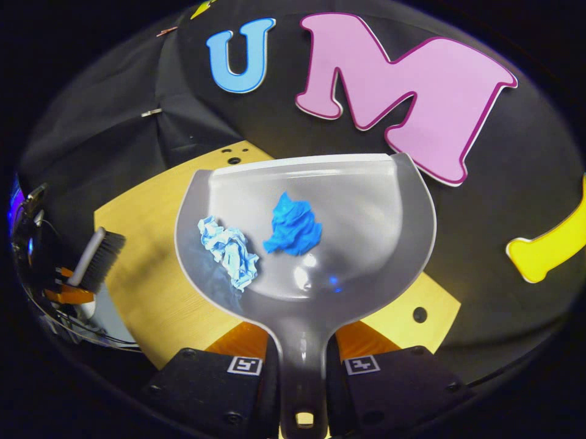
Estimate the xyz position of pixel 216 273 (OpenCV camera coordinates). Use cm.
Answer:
(-6.3, 5.0, 14.6)

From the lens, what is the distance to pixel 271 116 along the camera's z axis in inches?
15.46

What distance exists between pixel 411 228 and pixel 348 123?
0.224 m

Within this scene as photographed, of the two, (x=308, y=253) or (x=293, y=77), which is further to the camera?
(x=293, y=77)

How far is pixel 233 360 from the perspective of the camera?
2.45 inches

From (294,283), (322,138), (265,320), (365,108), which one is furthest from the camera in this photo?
(322,138)

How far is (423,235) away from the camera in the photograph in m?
0.121

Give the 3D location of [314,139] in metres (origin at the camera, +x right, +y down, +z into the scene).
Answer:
(0.040, -0.178, 0.351)

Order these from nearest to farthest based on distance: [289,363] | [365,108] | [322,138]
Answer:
1. [289,363]
2. [365,108]
3. [322,138]

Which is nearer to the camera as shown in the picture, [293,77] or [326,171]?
[326,171]

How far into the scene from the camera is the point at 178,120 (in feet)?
2.043

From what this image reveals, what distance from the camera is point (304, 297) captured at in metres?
0.142

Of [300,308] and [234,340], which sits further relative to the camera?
[300,308]

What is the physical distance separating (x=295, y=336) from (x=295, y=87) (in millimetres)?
398

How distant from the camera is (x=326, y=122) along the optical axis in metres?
0.299

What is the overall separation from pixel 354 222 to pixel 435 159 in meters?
0.165

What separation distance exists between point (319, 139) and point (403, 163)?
225mm

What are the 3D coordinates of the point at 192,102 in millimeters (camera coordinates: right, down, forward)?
(-409, -542, 576)

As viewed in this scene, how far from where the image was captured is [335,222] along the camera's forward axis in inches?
6.40

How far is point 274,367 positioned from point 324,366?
2.4cm

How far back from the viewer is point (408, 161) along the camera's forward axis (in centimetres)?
14.8

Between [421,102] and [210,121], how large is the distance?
71.5 cm

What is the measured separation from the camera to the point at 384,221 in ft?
0.505
